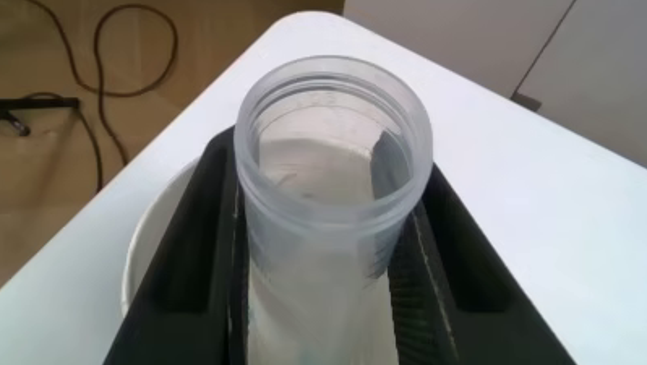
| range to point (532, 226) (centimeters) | 23.5 |
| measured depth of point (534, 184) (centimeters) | 24.5 |
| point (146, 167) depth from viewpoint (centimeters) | 22.8 |
